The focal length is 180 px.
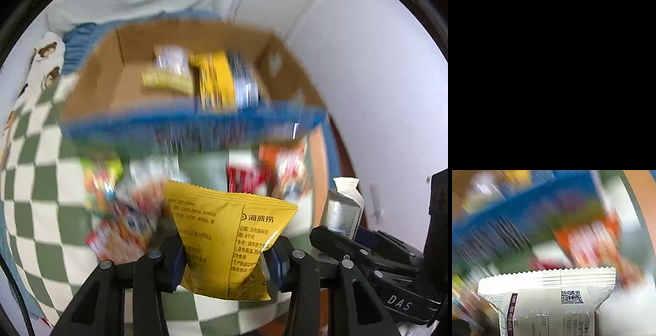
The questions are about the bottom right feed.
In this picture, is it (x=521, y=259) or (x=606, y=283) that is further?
(x=521, y=259)

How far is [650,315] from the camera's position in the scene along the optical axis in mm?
216

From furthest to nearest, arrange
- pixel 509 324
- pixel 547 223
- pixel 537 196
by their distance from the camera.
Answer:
pixel 547 223 > pixel 537 196 > pixel 509 324

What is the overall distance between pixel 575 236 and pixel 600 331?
0.139 metres

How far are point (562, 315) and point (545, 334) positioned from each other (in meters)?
0.013

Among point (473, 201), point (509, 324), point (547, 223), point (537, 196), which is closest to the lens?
point (509, 324)

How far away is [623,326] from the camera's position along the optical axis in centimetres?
21.8

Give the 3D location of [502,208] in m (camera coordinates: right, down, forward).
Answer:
(-0.066, -0.059, 0.229)

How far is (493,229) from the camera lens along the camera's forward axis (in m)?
0.262

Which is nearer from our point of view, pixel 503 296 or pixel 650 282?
pixel 503 296

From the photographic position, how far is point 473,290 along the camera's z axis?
0.328 meters

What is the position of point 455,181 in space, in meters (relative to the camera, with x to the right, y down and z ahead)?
(-0.255, -0.207, 0.418)

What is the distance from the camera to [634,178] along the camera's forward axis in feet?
0.883

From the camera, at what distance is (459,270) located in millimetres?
355

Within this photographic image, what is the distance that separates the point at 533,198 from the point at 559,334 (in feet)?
0.577

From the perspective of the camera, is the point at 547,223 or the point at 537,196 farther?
the point at 547,223

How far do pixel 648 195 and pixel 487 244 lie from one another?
10.61 inches

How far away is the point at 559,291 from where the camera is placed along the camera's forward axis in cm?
9.5

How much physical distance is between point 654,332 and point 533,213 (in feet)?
0.763

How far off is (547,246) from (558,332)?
0.215 m

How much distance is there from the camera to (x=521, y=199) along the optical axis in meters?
0.220

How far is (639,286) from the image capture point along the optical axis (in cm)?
22.9

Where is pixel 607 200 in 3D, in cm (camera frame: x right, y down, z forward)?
(8.2, -8.4, 27.1)
